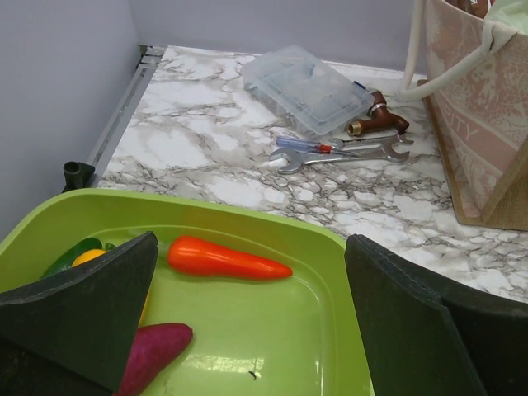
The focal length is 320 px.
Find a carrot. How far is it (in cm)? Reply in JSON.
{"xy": [193, 256], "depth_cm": 35.6}
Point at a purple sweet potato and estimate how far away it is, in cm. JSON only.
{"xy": [158, 344], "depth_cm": 30.0}
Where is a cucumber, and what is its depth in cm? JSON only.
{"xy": [88, 243], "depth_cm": 36.3}
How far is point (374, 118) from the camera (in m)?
0.548
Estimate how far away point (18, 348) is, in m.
0.064
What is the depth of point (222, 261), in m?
0.365
